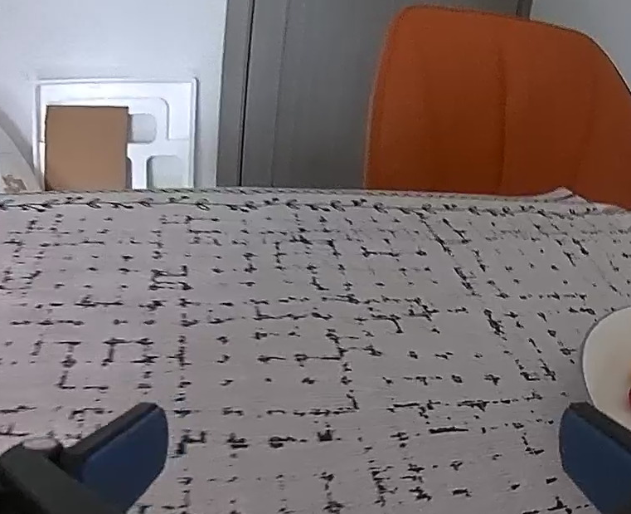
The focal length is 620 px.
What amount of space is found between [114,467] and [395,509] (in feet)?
0.608

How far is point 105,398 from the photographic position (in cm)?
30.1

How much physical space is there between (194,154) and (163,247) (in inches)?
52.64

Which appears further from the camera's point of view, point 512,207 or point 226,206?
point 512,207

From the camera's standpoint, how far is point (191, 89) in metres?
1.647

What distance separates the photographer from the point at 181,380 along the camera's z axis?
1.057ft

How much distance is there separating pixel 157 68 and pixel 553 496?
159.1 cm

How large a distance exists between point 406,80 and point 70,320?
53.2cm

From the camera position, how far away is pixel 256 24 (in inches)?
62.97

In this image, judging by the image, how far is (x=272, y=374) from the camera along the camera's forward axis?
334 millimetres

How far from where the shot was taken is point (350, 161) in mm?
1832

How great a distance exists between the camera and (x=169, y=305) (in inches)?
15.20

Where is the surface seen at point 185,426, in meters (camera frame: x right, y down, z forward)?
(-0.065, 0.083, 0.292)

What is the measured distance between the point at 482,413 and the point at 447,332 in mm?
71

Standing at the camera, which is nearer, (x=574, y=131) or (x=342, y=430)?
(x=342, y=430)

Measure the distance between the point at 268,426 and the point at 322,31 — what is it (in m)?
1.512

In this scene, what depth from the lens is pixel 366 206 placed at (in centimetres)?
54.4

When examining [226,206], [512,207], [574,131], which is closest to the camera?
[226,206]

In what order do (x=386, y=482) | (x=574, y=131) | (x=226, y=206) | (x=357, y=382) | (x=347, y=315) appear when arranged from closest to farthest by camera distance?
(x=386, y=482), (x=357, y=382), (x=347, y=315), (x=226, y=206), (x=574, y=131)

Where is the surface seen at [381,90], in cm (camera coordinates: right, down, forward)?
(7.8, -20.2, 72.9)

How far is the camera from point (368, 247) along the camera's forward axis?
473 mm

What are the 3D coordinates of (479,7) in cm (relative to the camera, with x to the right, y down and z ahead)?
(47.1, -73.4, 166.4)
